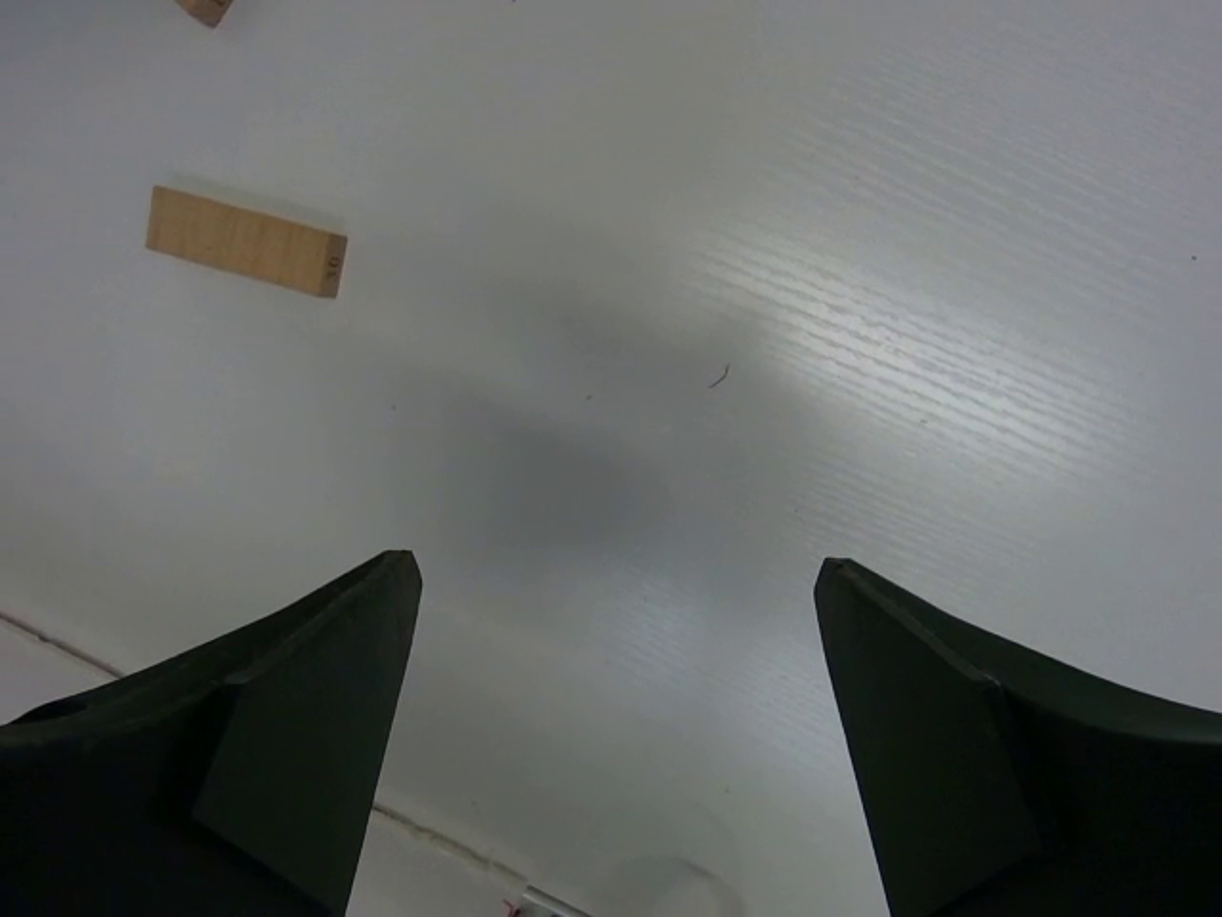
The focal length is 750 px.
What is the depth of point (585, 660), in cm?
30.7
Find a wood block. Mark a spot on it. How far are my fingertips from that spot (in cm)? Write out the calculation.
Where the fingertips would meet: pixel (610, 577), depth ≈ 14.9 cm
Wood block: pixel (235, 239), depth ≈ 28.5 cm
Forward = object depth - fingertip depth = 28.5 - 14.9 = 13.6 cm
Right of the fingertips ≈ -14.6 cm
Down from the fingertips ≈ -10.9 cm
Straight-line distance = √(forward² + right² + down²) = √(13.6² + (-14.6)² + (-10.9)²) = 22.7 cm
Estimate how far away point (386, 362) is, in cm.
29.7
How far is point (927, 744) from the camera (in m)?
0.095
